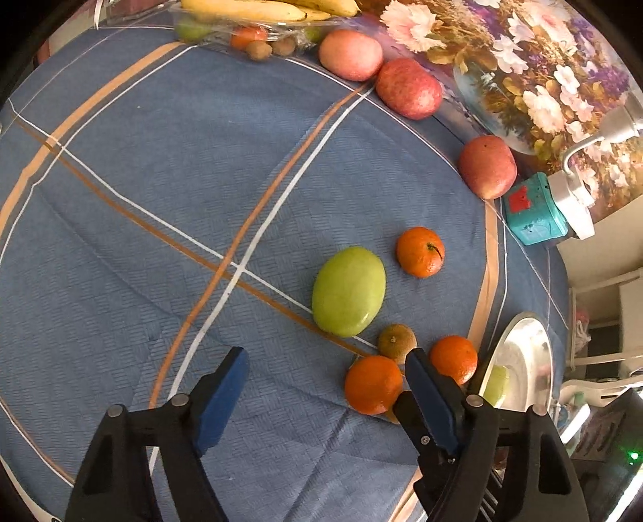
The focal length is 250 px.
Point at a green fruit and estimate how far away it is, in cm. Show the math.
Pixel: (349, 288)
Edges: (334, 333), (363, 248)
Size in pixels = sqrt((363 - 334)**2 + (333 - 248)**2) = 90 px
Actual size ~ 4.9 cm
Depth = focal length * actual size / size in pixels = 250 * 4.9 / 90 = 13.6 cm
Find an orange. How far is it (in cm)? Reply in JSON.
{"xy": [373, 381], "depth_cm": 12.6}
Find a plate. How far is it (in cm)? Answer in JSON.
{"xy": [523, 350], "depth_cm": 23.3}
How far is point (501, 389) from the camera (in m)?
0.161
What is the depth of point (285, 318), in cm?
14.1
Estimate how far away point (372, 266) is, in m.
0.132
